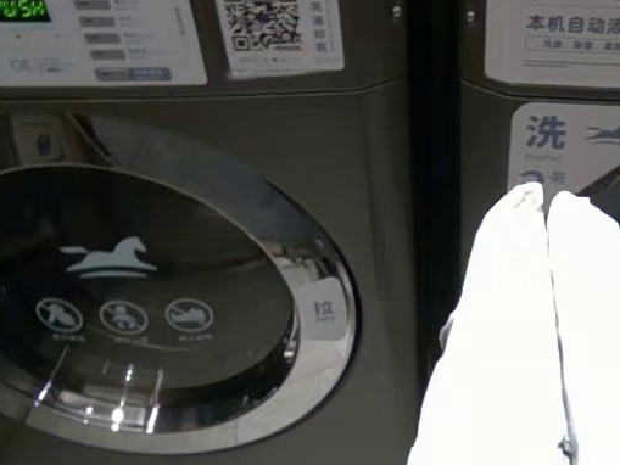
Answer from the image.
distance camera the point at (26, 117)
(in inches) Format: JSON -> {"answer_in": 31.2}
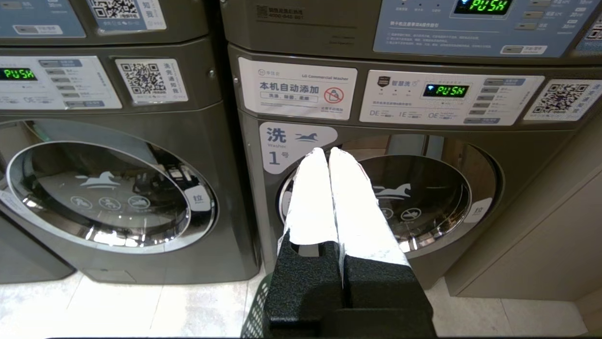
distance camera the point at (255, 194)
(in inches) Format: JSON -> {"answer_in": 31.6}
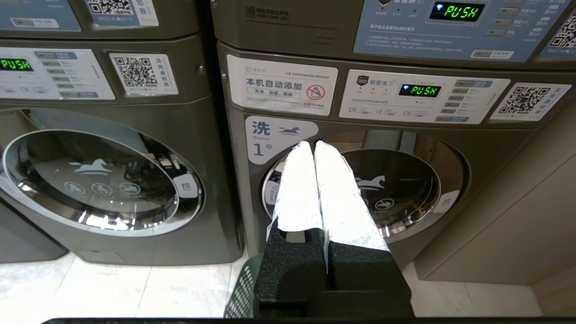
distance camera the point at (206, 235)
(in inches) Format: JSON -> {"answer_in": 40.1}
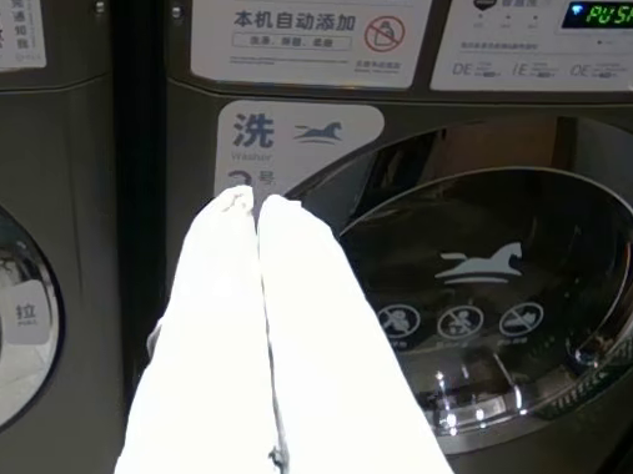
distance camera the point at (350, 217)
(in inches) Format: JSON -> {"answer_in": 33.2}
